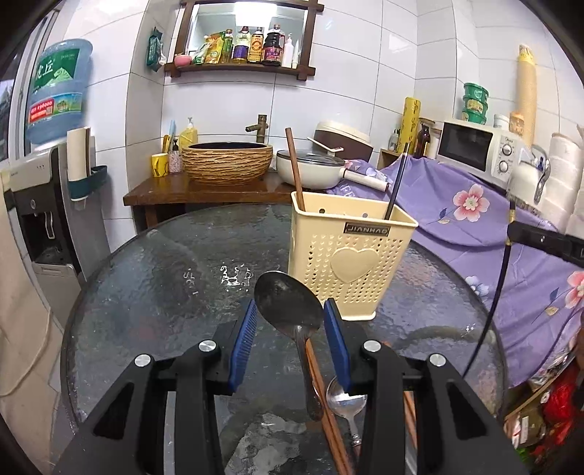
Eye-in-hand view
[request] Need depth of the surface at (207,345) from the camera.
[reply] 3.0 inches, roughly.
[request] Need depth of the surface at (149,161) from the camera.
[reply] 34.3 inches, roughly.
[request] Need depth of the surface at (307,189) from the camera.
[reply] 34.2 inches, roughly.
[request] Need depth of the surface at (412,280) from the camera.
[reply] 16.0 inches, roughly.
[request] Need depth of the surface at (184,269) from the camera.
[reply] 14.2 inches, roughly.
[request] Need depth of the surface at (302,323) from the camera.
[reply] 5.1 inches, roughly.
